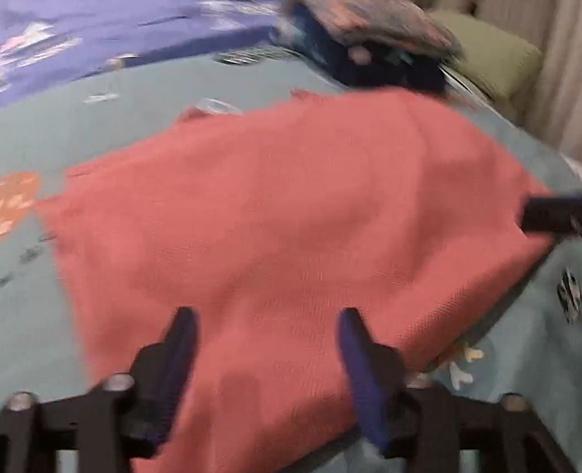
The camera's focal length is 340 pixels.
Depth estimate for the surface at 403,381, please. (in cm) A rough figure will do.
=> 8 cm
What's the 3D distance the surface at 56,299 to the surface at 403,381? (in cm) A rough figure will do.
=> 18 cm
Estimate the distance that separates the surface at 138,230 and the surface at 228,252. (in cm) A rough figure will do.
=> 6 cm
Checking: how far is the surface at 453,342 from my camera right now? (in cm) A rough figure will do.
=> 16 cm
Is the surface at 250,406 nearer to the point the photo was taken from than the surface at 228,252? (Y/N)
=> Y
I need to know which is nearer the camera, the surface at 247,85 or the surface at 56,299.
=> the surface at 56,299
